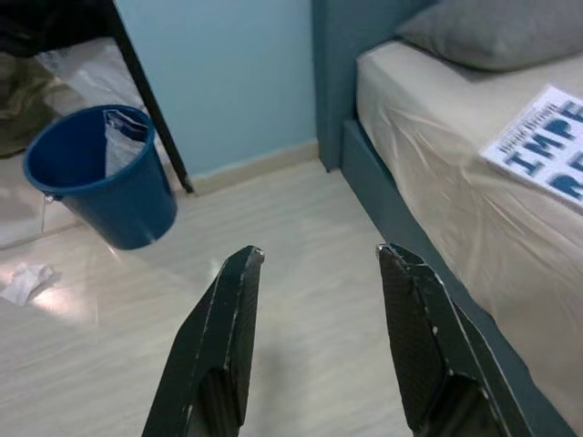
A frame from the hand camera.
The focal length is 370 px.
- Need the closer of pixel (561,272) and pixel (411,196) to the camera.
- pixel (561,272)
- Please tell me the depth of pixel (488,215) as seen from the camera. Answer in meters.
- 0.529 metres
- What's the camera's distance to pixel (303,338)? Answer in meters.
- 0.813 metres
